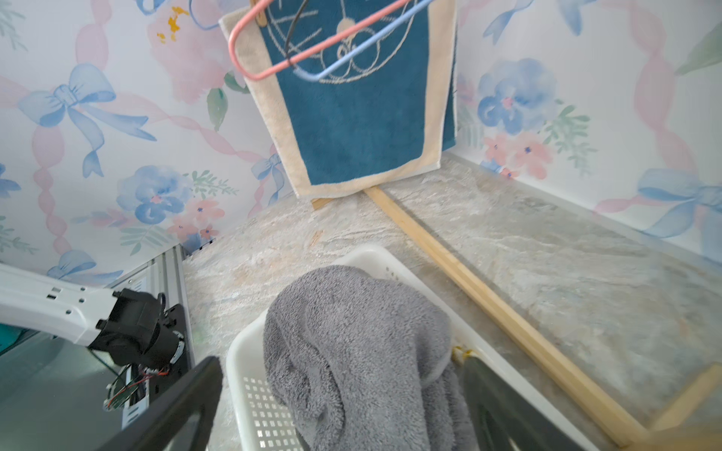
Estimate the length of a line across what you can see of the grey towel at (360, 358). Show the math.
Actual span ≈ 20.4 cm
Edge pixels: (264, 358), (449, 358)
Apparent span = 449 - 264 = 185 px
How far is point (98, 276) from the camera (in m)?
0.635
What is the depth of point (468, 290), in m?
0.401
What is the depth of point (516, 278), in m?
0.415
